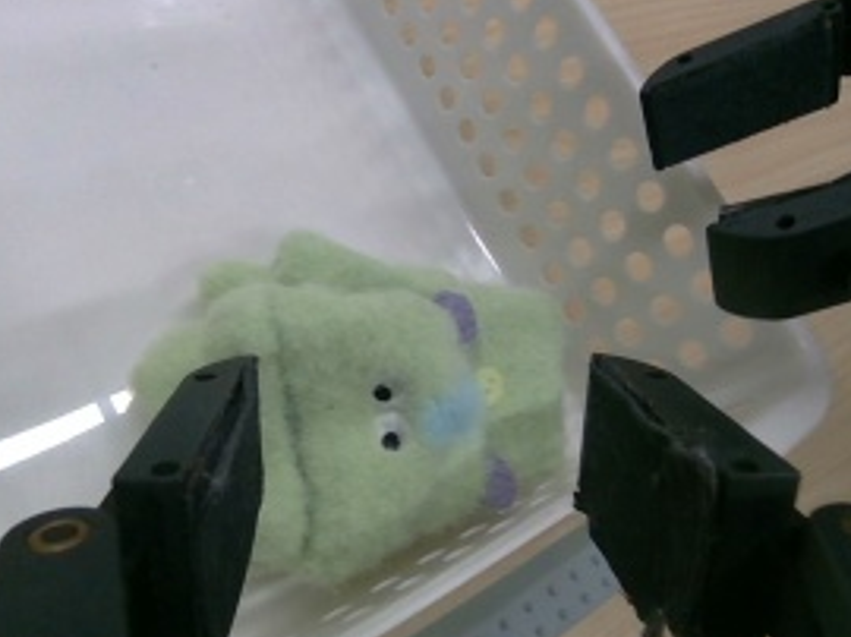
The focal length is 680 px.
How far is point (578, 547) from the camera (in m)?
0.127
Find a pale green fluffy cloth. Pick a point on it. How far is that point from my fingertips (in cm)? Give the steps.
Where the fingertips would meet: at (434, 395), depth ≈ 11.2 cm
Pale green fluffy cloth: at (411, 357), depth ≈ 15.6 cm
Forward = object depth − fingertip depth = 15.6 − 11.2 = 4.4 cm
Right of the fingertips ≈ -0.1 cm
Down from the fingertips ≈ -0.6 cm
Straight-line distance = √(forward² + right² + down²) = √(4.4² + (-0.1)² + (-0.6)²) = 4.4 cm
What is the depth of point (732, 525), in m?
0.067
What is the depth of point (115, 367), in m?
0.189
